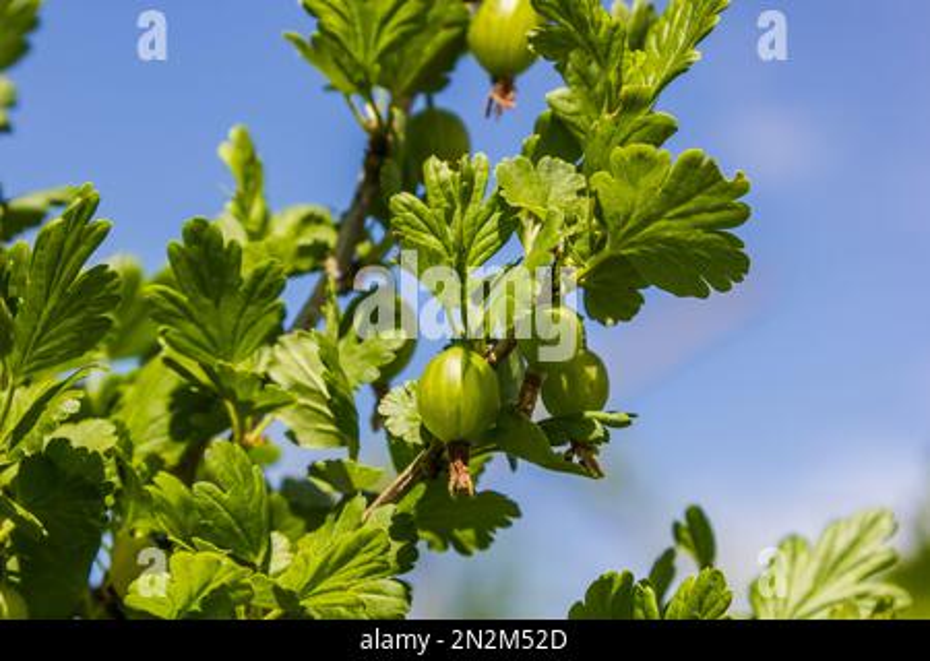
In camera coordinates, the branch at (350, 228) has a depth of 396 millimeters.
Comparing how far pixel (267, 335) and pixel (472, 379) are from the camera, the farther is pixel (267, 335).
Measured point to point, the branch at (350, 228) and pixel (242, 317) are 45 millimeters apart.
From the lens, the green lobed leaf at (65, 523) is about 333 millimeters away.
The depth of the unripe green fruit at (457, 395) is 309 millimeters.
